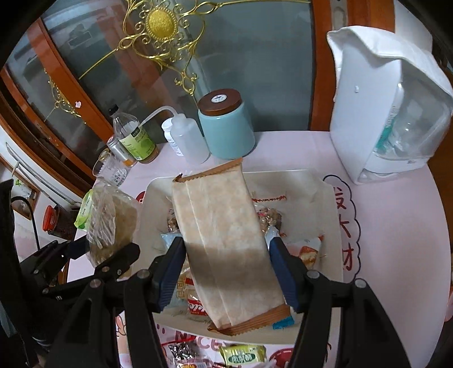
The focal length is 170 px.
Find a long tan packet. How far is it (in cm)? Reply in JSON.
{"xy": [235, 280], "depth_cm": 10.3}
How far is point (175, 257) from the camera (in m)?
0.091
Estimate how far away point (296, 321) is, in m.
0.203
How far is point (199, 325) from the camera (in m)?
0.203
